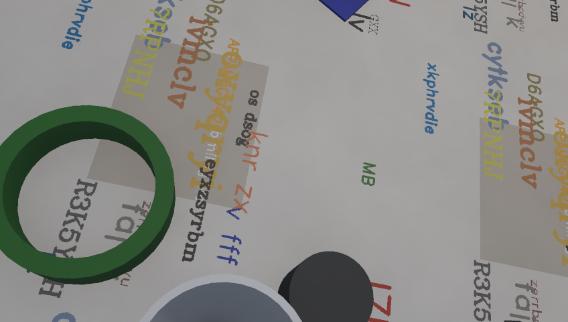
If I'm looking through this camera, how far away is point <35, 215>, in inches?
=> Point <35, 215> sits about 11 in away.
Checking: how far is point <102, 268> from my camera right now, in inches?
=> That's 9 in.
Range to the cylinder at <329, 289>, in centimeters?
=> Somewhere near 25 cm.
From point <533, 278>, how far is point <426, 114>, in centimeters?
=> Close to 13 cm.
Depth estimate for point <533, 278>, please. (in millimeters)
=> Maybe 309 mm.
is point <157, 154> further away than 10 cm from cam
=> yes
